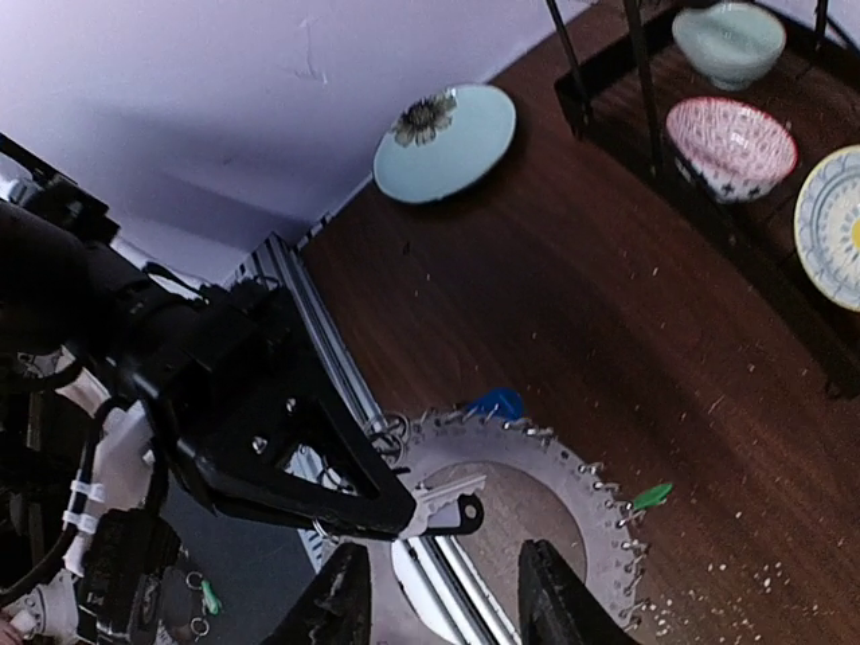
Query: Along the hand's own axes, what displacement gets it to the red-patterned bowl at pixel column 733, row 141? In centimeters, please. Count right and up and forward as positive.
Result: [+27.2, +10.3, +31.2]
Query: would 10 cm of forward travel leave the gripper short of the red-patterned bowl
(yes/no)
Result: Yes.
